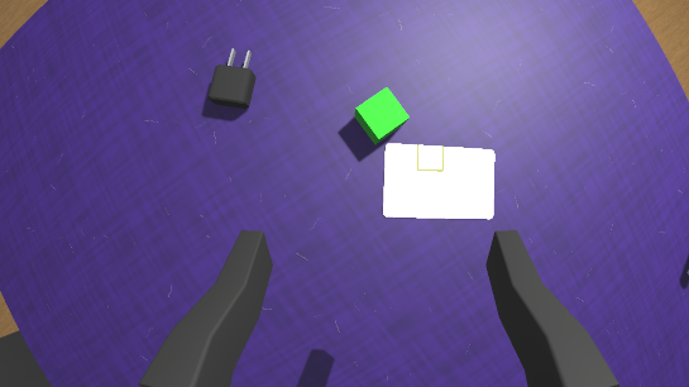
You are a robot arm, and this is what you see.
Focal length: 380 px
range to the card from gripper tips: 6.2 in
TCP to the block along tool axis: 5.4 in
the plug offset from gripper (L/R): 4.1 in left
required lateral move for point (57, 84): Left
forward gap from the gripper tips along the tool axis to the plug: 5.8 in
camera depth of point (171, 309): 9.8 in
